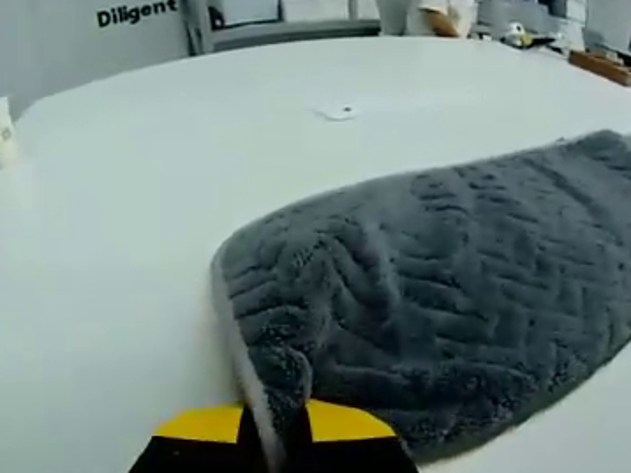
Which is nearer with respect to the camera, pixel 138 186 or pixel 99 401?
pixel 99 401

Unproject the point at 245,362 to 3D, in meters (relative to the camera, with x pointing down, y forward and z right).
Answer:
(0.044, 0.123, -0.023)

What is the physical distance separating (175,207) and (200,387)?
0.149 metres

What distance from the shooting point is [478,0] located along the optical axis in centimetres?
252.0

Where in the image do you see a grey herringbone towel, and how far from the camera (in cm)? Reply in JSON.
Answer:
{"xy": [473, 283], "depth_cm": 16.3}

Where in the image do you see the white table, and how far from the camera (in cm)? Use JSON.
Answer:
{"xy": [85, 292], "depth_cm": 18.3}

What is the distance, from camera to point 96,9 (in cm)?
176.2

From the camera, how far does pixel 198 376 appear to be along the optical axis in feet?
0.477

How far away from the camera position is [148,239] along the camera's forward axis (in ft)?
0.727

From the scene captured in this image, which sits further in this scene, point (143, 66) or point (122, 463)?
point (143, 66)

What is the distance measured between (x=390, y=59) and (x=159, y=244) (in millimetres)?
659

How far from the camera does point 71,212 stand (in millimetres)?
252

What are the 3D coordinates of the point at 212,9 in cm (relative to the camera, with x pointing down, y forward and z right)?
(-140.0, 193.1, -59.2)

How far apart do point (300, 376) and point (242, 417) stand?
25 mm

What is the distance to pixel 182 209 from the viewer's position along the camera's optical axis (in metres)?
0.250

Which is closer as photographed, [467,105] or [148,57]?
[467,105]

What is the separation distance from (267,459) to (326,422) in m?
0.022

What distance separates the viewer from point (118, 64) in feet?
6.703

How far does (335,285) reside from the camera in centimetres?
15.9
